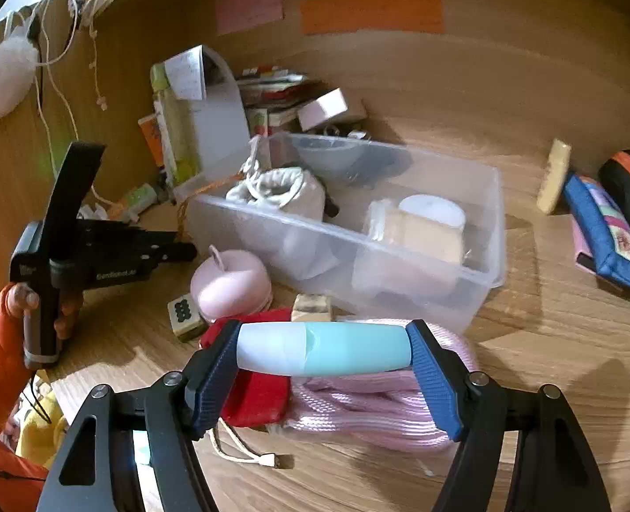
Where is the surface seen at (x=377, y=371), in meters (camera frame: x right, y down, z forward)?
(0.025, 0.046, 0.100)

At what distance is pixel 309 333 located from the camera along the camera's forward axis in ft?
0.341

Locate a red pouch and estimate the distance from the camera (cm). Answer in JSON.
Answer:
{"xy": [258, 395], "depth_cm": 12.9}

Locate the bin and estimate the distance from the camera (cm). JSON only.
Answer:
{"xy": [416, 267], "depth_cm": 13.3}

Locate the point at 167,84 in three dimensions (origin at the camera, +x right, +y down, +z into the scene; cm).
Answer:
(-21.9, -25.1, 30.1)

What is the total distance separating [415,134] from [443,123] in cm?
4.5

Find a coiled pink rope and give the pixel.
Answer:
(372,408)

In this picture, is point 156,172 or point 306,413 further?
point 156,172

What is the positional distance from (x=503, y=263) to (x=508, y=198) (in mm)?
258

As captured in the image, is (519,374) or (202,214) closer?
(519,374)

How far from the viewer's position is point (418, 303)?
15.2cm

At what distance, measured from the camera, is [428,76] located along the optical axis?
0.283 metres

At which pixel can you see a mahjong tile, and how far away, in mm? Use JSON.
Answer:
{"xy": [183, 316], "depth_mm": 187}

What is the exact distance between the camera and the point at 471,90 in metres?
0.265

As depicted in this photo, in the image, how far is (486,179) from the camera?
0.212 m

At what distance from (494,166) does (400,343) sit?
34.0 cm

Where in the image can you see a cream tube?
(553, 175)

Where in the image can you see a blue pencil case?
(610, 236)

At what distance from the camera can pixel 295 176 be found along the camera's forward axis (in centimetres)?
18.9

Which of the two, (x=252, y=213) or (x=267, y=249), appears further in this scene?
(x=267, y=249)

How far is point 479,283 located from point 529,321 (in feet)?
0.359

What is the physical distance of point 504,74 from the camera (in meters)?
0.225

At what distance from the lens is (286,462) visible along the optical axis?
0.388 feet
